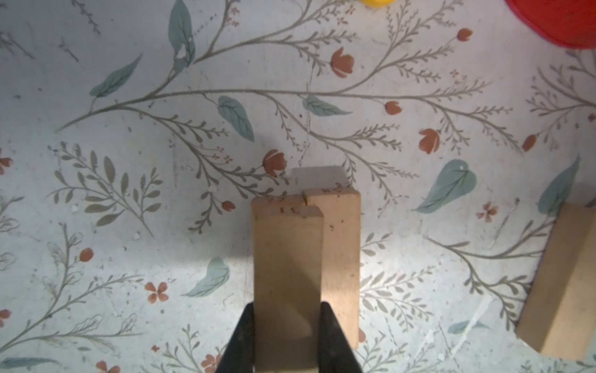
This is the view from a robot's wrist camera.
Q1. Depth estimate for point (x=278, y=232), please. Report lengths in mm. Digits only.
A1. 81

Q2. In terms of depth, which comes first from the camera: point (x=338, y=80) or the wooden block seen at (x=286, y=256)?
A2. wooden block seen at (x=286, y=256)

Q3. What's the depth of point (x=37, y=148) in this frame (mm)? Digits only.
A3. 103

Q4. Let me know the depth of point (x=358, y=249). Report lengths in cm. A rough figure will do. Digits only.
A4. 11

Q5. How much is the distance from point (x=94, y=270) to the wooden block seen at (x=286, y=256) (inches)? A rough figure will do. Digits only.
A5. 4

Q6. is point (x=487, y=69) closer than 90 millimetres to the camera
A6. No.

